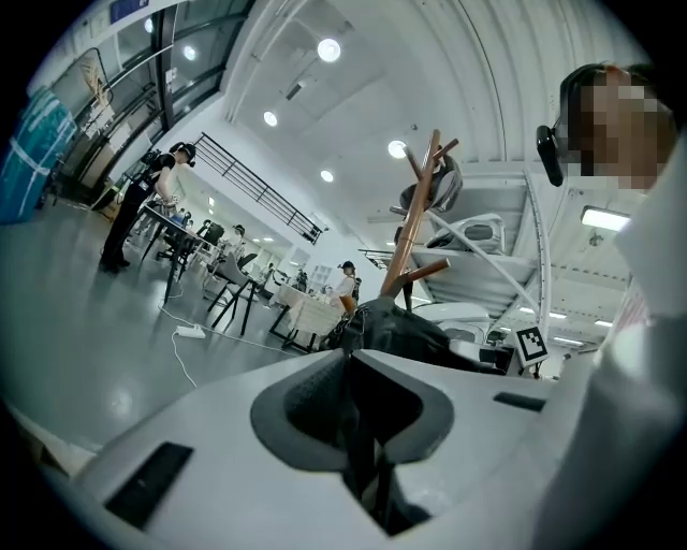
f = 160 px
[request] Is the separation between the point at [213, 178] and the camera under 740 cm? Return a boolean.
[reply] true
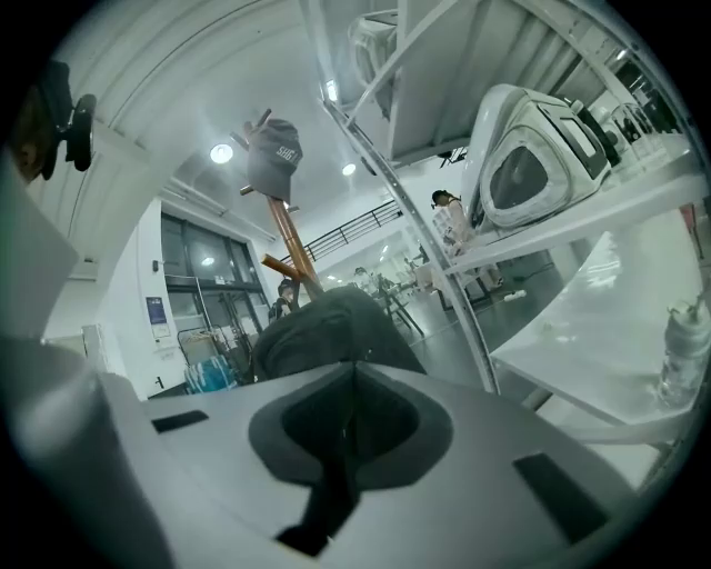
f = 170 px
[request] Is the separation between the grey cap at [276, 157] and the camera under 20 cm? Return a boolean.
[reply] false
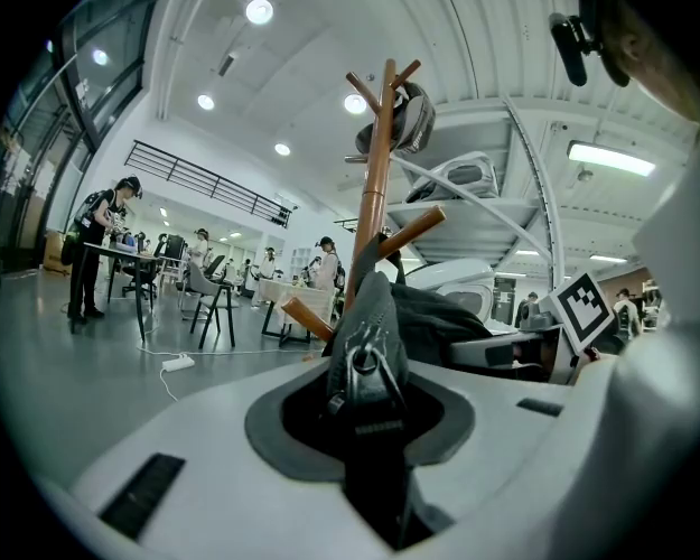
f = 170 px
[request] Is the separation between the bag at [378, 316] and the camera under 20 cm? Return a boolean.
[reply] true
